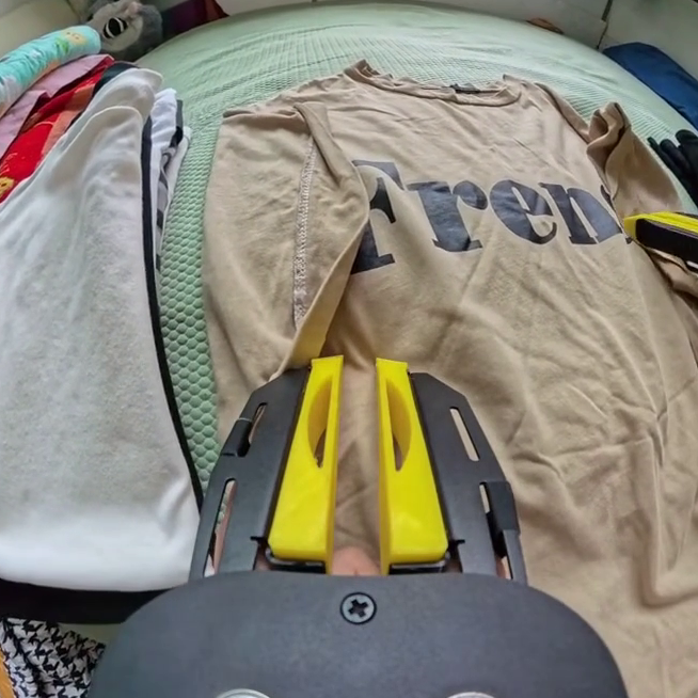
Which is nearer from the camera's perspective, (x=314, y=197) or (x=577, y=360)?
(x=577, y=360)

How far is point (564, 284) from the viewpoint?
182 millimetres

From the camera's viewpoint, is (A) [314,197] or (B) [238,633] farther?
(A) [314,197]

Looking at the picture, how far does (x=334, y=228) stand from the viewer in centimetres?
19.2

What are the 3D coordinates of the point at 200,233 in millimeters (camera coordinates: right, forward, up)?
(-111, 202, 88)

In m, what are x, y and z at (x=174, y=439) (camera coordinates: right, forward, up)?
(-0.086, 0.128, -0.042)

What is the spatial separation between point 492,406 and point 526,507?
6.1cm

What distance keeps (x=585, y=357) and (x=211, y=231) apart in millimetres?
273

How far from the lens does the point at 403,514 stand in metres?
0.066

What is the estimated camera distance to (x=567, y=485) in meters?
0.131

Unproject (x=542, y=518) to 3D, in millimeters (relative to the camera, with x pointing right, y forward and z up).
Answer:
(109, 128, -93)

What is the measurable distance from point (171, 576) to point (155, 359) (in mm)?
110

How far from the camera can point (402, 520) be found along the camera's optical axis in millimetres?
64

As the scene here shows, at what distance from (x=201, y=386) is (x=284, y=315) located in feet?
0.213

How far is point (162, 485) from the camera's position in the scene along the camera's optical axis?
0.119 m

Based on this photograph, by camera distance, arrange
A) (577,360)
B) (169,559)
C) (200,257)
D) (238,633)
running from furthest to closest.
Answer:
(200,257)
(577,360)
(169,559)
(238,633)

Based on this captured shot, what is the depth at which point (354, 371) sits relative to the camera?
6.57 inches

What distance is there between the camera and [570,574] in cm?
11.5

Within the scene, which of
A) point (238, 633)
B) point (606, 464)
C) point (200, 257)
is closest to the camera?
point (238, 633)

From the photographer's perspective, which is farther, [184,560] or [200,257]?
[200,257]

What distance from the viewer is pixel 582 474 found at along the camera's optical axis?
0.133m

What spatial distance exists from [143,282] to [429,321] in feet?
0.518

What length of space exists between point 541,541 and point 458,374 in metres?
0.112
